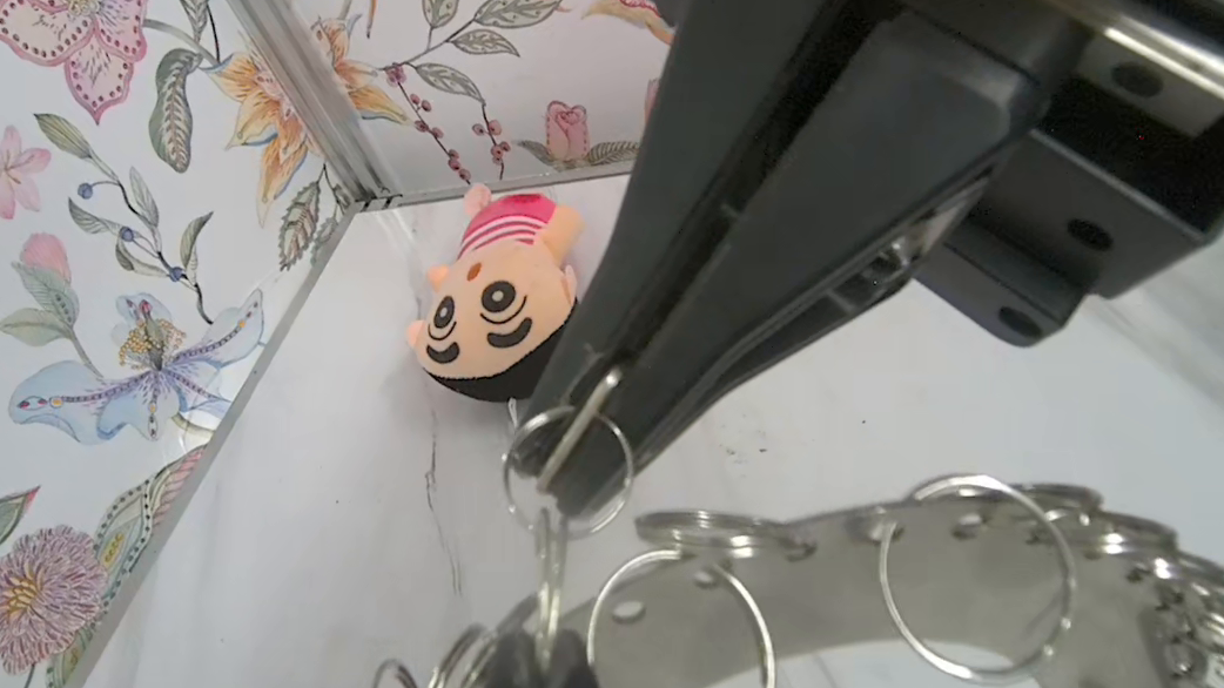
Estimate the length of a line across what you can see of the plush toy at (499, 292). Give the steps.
True size ≈ 15.7 cm
Endpoints: (454, 389), (545, 196)
Apparent size = √((545 - 454)² + (389 - 196)²) = 213 px
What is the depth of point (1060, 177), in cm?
11.7
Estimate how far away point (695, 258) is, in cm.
11.4
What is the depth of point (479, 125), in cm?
82.6
